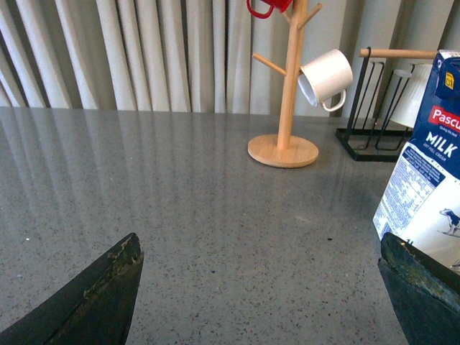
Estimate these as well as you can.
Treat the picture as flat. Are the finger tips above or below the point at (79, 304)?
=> Above.
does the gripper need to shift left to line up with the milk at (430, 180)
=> Nope.
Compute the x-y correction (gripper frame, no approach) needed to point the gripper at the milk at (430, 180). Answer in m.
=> Right 0.172 metres and down 0.062 metres.
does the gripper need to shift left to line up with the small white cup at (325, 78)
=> Nope.
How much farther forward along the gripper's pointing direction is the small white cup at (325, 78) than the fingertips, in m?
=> 0.375 metres.
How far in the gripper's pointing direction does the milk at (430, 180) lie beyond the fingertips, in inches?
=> 5.6 inches.
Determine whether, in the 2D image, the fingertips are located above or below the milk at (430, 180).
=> Below.
